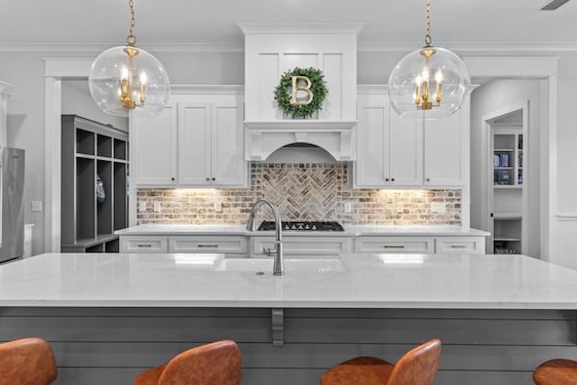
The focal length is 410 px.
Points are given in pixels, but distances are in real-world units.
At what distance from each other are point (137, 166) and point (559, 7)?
13.2ft

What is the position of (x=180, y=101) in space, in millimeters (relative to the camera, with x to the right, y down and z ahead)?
(-1082, -912, 4057)

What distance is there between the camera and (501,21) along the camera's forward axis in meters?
3.68

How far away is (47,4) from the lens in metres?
3.30

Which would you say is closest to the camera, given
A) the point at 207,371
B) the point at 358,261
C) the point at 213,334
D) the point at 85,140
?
the point at 207,371

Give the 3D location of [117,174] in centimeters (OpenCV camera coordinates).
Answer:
(-263, -28, 623)

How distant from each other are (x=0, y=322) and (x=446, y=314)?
202 cm

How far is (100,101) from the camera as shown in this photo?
2.02 m

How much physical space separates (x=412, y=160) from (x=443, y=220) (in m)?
0.79

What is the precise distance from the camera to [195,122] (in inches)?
160

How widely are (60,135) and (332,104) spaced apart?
2.86 meters

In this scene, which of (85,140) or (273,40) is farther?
(85,140)

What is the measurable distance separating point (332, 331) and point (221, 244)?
2143 millimetres

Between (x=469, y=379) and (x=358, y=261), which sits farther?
(x=358, y=261)

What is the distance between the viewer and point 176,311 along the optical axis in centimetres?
184

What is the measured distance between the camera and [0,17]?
3.54 metres

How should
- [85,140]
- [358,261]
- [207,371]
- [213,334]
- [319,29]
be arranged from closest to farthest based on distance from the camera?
[207,371]
[213,334]
[358,261]
[319,29]
[85,140]

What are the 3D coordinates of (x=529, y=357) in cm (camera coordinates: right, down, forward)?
(109, 75, 186)

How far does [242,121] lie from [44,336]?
8.78ft

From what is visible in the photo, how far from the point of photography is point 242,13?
11.6ft

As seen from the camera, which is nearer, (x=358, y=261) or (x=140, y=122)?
(x=358, y=261)

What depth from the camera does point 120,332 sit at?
1.84 meters

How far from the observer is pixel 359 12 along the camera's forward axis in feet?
11.6
